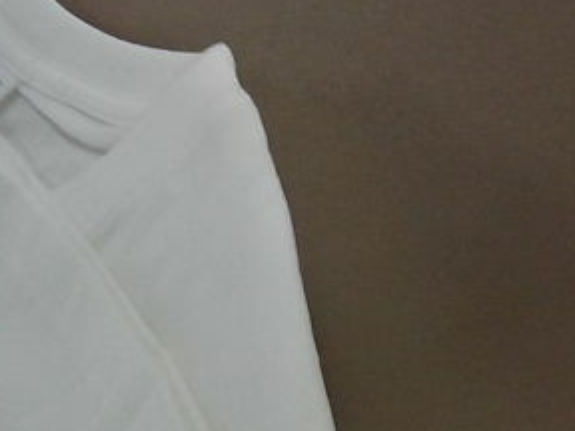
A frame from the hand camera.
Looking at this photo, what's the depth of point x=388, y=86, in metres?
0.293 metres
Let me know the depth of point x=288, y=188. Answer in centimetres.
29.0 centimetres
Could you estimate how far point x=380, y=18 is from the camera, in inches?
11.7 inches
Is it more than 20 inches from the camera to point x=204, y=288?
No
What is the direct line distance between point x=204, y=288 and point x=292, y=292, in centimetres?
2.8 centimetres
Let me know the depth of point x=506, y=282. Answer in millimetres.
280 millimetres
